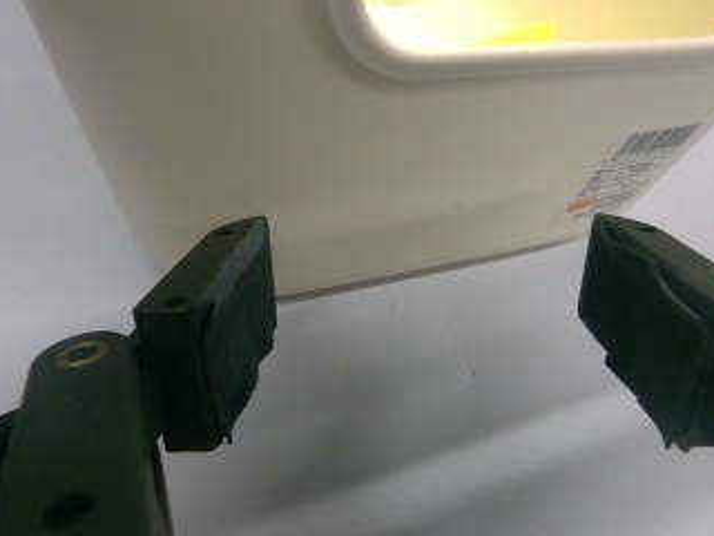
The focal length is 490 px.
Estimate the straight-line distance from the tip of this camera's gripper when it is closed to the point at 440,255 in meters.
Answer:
0.039

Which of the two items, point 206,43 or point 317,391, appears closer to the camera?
point 206,43

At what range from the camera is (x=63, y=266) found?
14.2 centimetres

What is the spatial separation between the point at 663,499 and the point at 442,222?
0.099 meters

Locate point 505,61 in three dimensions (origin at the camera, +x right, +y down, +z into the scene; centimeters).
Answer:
(2.4, -3.4, 7.8)

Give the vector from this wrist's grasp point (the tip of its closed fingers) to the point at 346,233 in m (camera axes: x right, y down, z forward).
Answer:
(-0.015, -0.004, 0.011)

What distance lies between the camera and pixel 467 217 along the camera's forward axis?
0.126 m

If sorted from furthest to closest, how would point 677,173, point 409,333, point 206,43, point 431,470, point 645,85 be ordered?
point 677,173 > point 409,333 > point 431,470 > point 645,85 > point 206,43

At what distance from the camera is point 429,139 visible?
0.091 metres

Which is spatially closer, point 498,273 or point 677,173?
point 498,273

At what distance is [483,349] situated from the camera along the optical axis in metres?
0.145

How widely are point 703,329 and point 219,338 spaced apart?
7.4 cm

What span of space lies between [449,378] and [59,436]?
0.334 ft

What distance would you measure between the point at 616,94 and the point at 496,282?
7.7cm

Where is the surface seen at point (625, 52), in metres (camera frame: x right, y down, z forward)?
(0.048, -0.039, 0.083)

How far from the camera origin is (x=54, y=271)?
5.56 inches

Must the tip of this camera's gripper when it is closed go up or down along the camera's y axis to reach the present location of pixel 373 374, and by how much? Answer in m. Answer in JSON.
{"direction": "down", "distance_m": 0.034}

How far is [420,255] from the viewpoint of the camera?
0.140m

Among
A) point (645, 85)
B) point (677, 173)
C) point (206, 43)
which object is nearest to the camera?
point (206, 43)

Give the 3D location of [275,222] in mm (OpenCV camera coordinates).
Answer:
(-15, -9, 95)

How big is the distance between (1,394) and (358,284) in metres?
0.094

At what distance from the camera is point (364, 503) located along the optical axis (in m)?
0.119

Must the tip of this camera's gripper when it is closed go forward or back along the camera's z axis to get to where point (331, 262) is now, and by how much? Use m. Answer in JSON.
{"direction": "forward", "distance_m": 0.022}

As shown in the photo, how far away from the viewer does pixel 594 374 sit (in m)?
0.146

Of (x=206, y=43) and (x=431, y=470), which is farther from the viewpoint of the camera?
(x=431, y=470)

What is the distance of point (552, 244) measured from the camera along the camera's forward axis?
172mm

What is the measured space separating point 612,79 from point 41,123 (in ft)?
0.573
